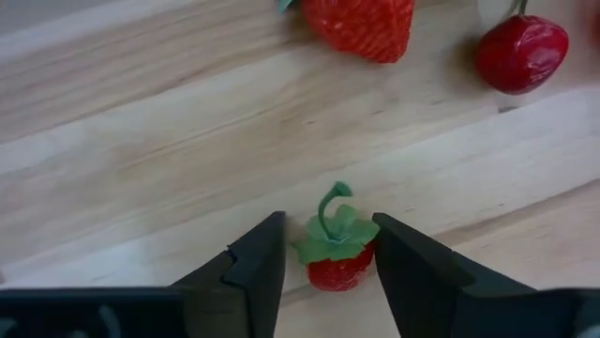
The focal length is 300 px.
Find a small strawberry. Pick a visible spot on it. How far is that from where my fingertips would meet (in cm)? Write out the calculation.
Where the fingertips would meet: pixel (330, 225), depth ≈ 11.0 cm
Small strawberry: pixel (336, 250), depth ≈ 9.9 cm
Ahead = object depth - fingertip depth = 9.9 - 11.0 = -1.1 cm
Right of the fingertips ≈ 0.1 cm
Down from the fingertips ≈ 0.6 cm
Total distance = √(ahead² + right² + down²) = √((-1.1)² + 0.1² + 0.6²) = 1.3 cm
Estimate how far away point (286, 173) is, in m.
0.110
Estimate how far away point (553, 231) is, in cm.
12.3
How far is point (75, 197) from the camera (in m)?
0.105
